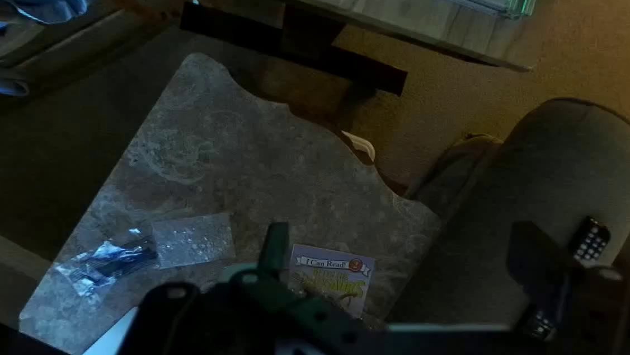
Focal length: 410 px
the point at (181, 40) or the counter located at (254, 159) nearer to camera counter located at (254, 159)
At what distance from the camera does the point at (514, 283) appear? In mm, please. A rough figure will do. 627
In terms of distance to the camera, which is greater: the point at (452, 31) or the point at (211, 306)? point at (452, 31)
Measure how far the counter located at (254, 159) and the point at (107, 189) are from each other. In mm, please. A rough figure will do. 243
